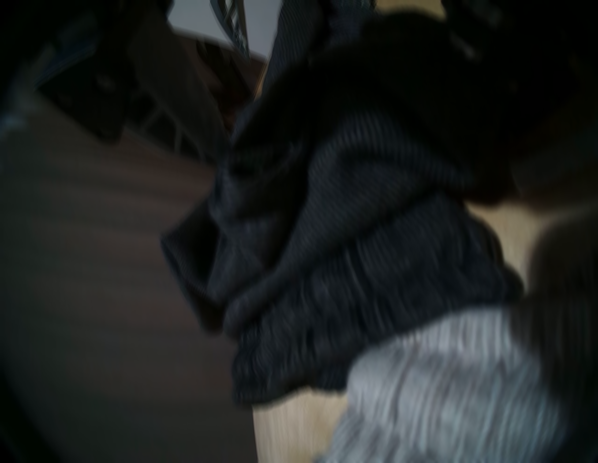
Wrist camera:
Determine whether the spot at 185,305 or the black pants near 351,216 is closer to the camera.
black pants near 351,216
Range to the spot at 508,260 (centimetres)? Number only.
6
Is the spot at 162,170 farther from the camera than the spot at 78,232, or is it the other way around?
spot at 162,170
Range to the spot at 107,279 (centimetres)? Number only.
64
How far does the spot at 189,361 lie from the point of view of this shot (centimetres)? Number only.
62
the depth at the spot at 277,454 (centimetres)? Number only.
15
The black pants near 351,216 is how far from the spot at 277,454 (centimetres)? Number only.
21
